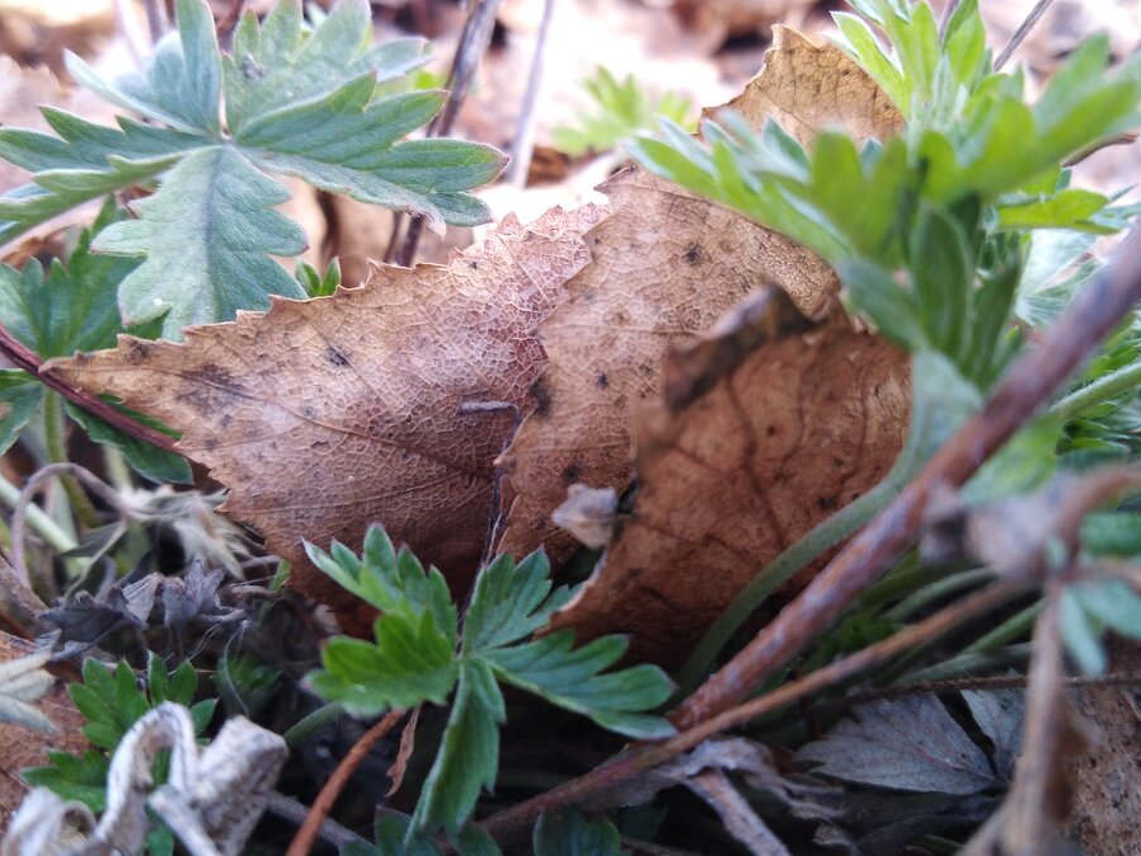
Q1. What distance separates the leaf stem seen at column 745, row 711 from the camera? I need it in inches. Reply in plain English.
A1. Approximately 2.9 inches.

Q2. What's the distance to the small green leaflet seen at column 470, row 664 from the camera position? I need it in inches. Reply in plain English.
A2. Its depth is about 3.2 inches.

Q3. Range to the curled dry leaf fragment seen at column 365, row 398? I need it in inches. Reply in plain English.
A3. Its depth is about 3.8 inches.

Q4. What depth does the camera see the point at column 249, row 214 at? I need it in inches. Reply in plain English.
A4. Somewhere near 4.2 inches.

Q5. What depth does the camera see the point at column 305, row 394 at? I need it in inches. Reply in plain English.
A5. Its depth is about 3.8 inches.

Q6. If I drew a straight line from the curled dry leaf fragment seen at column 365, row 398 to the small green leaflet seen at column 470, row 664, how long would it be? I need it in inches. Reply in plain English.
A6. I get 1.0 inches.

